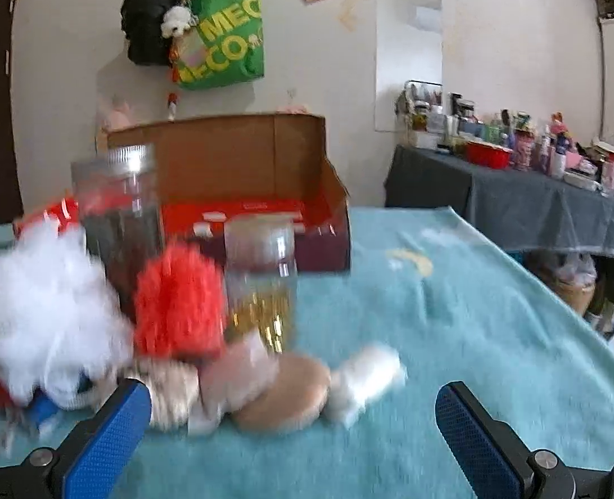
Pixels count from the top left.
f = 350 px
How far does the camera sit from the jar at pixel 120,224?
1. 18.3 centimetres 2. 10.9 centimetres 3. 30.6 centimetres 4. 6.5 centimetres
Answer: 1.
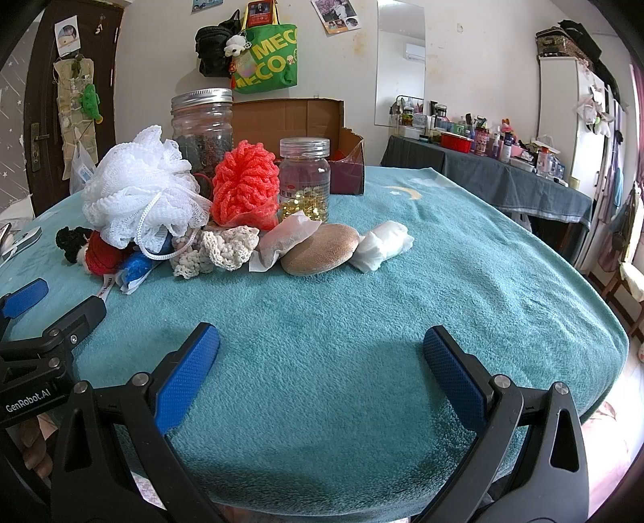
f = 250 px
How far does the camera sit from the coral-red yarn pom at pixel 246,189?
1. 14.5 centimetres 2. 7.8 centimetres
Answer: 1.
